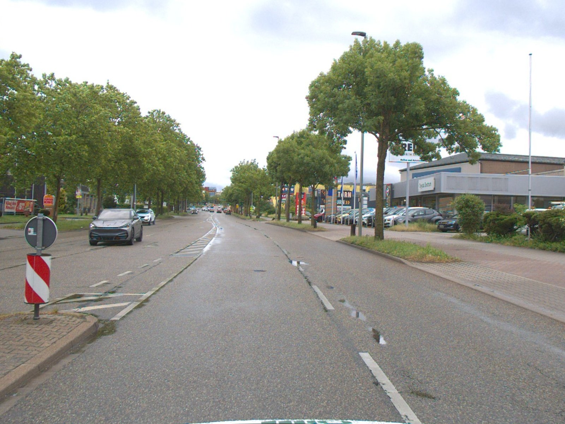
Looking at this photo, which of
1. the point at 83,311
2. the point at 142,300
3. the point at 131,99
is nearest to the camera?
the point at 83,311

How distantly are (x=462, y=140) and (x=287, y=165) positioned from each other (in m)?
20.7

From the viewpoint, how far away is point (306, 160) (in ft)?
135

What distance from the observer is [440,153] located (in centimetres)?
2626

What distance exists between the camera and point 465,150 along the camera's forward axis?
2470 cm

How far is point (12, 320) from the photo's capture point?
749 cm

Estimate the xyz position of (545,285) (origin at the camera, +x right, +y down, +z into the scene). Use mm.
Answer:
(5447, 1457, 11885)

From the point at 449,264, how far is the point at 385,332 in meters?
9.46

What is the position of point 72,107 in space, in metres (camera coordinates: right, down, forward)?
(-15.40, -7.28, 41.56)

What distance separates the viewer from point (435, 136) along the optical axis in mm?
26856

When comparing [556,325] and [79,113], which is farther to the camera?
[79,113]

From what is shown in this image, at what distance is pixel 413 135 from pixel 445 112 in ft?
10.6

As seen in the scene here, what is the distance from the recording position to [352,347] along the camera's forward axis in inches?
265

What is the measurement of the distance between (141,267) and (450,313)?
9883 mm

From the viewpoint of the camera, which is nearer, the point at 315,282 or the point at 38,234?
the point at 315,282

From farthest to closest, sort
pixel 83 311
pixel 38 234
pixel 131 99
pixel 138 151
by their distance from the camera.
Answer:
pixel 131 99, pixel 138 151, pixel 38 234, pixel 83 311

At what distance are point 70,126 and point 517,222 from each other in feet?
93.2

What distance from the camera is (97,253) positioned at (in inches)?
834

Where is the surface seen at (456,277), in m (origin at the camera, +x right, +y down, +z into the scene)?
(4.23, 1.52, 13.90)

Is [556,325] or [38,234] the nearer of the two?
[556,325]

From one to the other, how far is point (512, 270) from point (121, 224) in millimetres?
17009

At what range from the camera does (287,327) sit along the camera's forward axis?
788 centimetres

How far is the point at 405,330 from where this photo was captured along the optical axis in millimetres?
7828
